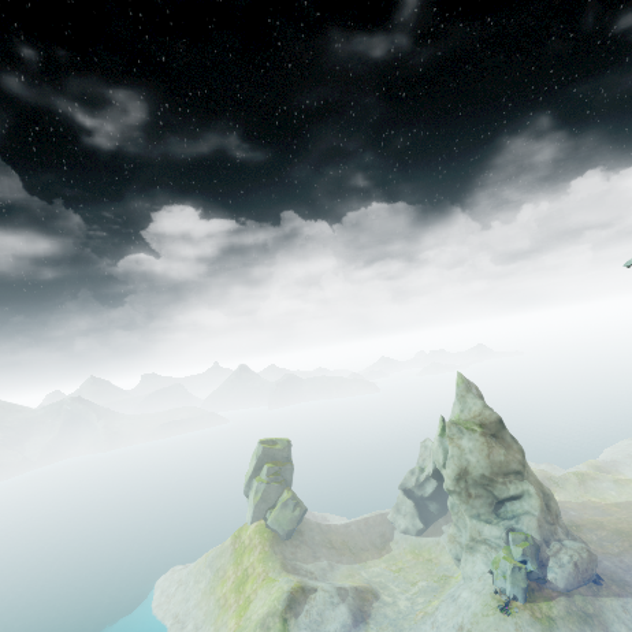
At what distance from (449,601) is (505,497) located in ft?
54.6

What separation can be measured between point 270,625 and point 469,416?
135ft

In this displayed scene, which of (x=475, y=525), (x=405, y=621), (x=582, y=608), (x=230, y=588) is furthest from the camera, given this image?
(x=230, y=588)

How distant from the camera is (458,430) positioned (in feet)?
214

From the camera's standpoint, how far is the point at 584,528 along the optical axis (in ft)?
225

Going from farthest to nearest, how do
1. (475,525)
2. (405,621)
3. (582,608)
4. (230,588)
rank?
1. (230,588)
2. (475,525)
3. (405,621)
4. (582,608)

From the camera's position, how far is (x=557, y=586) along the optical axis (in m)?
51.2

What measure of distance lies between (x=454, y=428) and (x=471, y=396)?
6.16m

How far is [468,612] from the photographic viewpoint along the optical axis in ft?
169

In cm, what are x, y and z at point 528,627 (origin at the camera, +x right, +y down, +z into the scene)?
(2531, 3704, 4712)

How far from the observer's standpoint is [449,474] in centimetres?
6436

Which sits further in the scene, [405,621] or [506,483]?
[506,483]

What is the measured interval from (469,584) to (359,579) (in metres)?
20.6

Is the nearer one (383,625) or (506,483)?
(383,625)

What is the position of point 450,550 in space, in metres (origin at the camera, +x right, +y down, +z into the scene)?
(21.41, 37.18, 64.57)

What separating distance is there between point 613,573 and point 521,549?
1538cm

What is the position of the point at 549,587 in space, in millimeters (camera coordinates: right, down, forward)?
(30135, 35130, 51313)

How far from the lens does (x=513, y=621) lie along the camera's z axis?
157ft

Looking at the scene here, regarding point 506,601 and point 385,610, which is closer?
point 506,601

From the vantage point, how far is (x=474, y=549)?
57917mm

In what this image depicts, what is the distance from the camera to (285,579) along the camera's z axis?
210 feet

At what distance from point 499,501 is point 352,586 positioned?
84.8 feet

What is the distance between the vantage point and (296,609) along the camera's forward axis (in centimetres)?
5894
